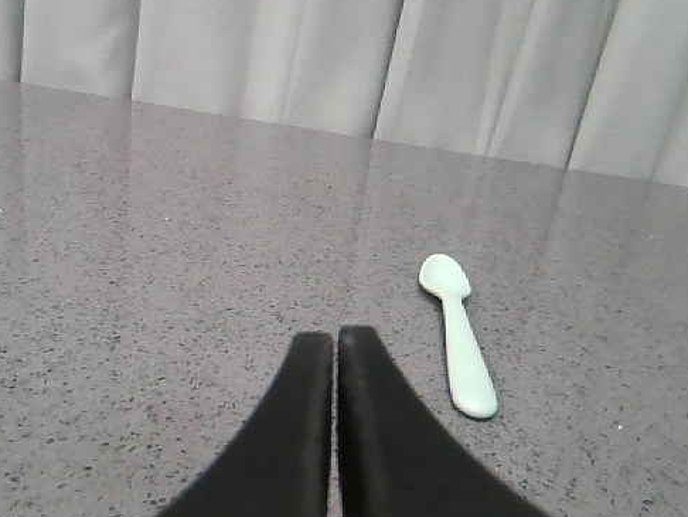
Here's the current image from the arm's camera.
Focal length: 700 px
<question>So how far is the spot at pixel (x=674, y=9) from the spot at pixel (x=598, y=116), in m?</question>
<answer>0.132</answer>
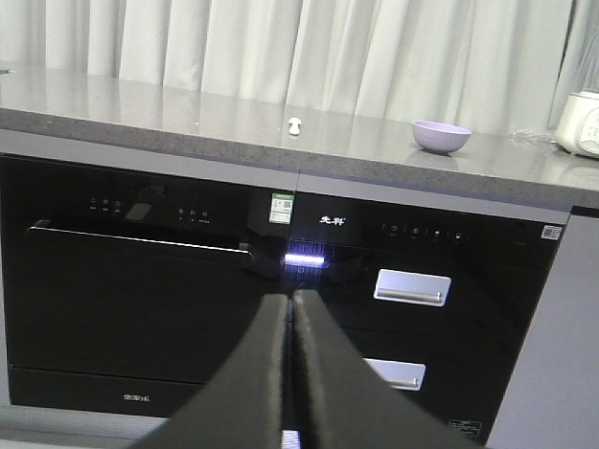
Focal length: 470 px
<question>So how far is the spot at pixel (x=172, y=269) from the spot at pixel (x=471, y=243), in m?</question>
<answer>0.641</answer>
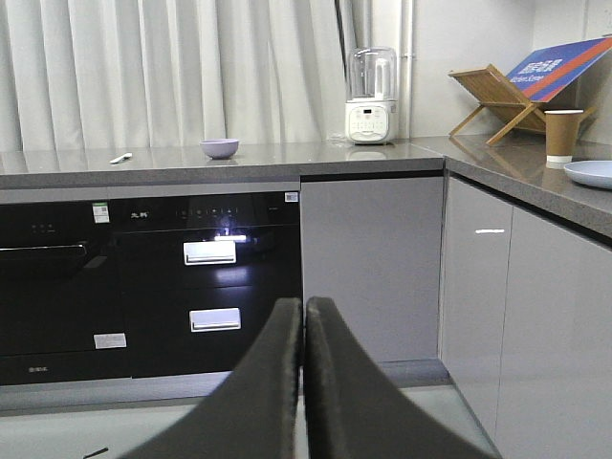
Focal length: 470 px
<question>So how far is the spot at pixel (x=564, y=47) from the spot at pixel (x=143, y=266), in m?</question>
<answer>1.651</answer>
